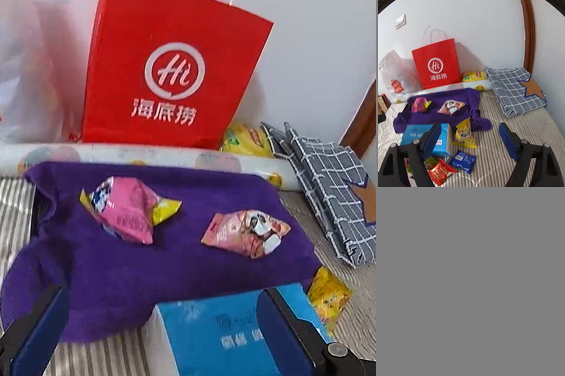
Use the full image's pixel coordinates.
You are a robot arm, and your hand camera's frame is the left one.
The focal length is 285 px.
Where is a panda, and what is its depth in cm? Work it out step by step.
Location: (245, 233)
Edge pixels: (240, 253), (253, 209)
Span in pixels = sqrt((253 - 240)^2 + (253 - 209)^2) = 46 px
Physical span ≈ 5.4 cm
Distance = focal length * physical span / span in pixels = 285 * 5.4 / 46 = 33.5 cm
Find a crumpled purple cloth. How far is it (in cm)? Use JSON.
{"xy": [158, 265], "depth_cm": 30.2}
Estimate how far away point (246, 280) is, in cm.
31.3
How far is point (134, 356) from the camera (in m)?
0.225
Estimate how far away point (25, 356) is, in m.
0.068
